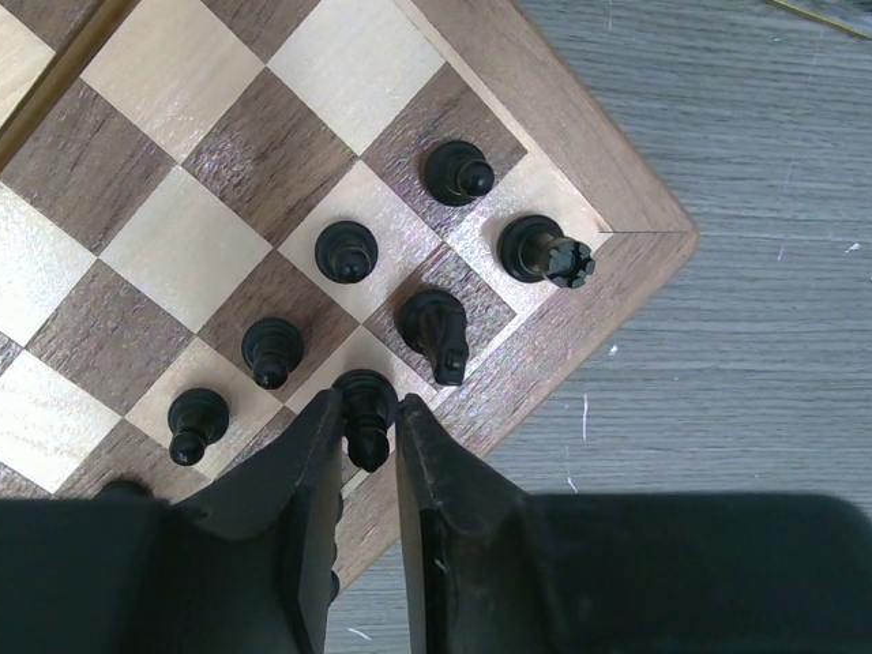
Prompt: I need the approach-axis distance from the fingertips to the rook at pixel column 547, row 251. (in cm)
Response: About 1.7 centimetres, forward only.

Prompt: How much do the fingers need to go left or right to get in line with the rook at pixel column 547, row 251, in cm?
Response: That's 4.1 centimetres right.

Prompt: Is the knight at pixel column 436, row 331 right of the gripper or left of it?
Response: My answer: right.

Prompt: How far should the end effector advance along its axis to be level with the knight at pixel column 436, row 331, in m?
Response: 0.007 metres ahead.

